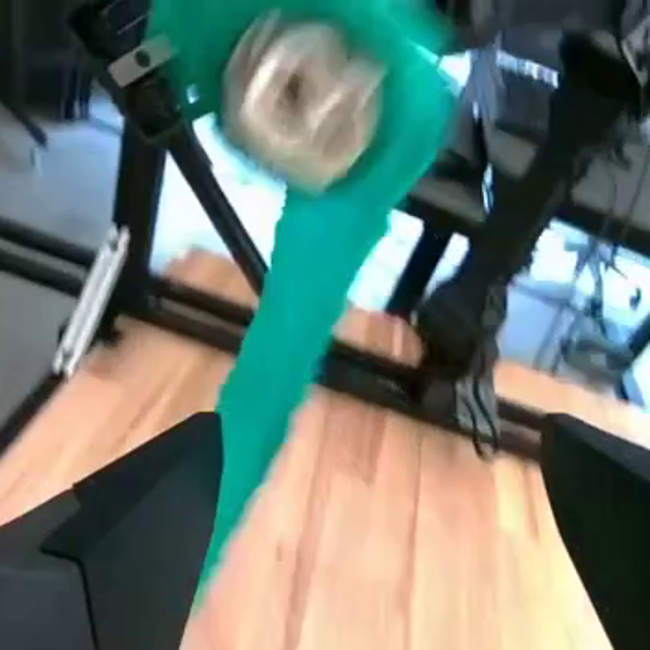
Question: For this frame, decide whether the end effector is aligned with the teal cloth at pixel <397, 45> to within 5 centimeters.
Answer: no

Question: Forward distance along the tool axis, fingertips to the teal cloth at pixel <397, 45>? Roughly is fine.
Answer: Around 7 centimeters forward.

